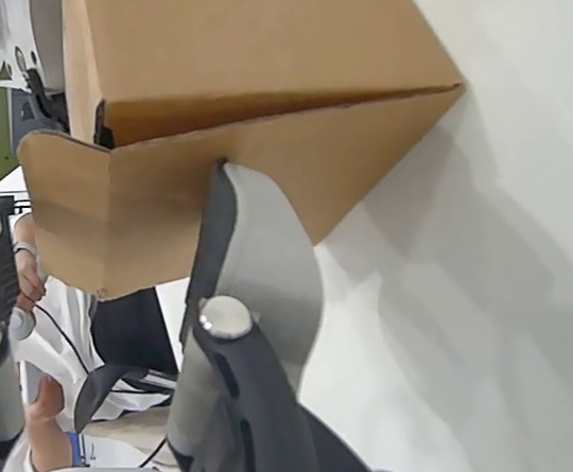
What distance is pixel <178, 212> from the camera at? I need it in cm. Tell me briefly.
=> Measured from the camera, pixel <178, 212> is 12.6 cm away.
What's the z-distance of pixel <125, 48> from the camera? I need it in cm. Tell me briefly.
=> Measured from the camera, pixel <125, 48> is 10.1 cm away.
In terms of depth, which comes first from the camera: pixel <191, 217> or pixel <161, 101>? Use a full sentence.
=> Between pixel <191, 217> and pixel <161, 101>, the one closer to the camera is pixel <161, 101>.
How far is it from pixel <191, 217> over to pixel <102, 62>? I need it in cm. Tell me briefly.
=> distance from pixel <191, 217> to pixel <102, 62> is roughly 4.7 cm
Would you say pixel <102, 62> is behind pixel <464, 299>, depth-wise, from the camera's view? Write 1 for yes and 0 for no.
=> 0
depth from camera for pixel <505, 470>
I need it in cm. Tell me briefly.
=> The picture puts pixel <505, 470> at a depth of 12.7 cm.
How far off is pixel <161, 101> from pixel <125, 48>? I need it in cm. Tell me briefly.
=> The straight-line distance between pixel <125, 48> and pixel <161, 101> is 1.6 cm.
